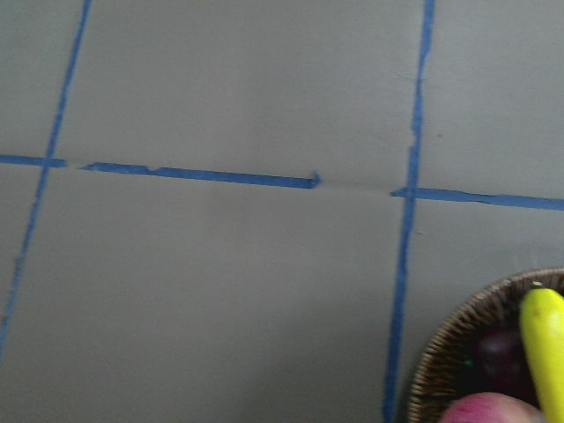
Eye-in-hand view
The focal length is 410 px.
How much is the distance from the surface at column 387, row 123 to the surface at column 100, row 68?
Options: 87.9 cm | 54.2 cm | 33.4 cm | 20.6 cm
33.4 cm

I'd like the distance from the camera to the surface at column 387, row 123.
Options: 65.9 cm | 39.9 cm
39.9 cm

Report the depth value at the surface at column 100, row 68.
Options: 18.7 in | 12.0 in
18.7 in

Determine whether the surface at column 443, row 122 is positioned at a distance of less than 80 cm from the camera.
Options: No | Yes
Yes

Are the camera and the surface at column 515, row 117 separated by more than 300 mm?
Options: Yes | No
Yes

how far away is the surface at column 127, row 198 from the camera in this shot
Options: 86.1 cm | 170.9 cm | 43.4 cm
43.4 cm

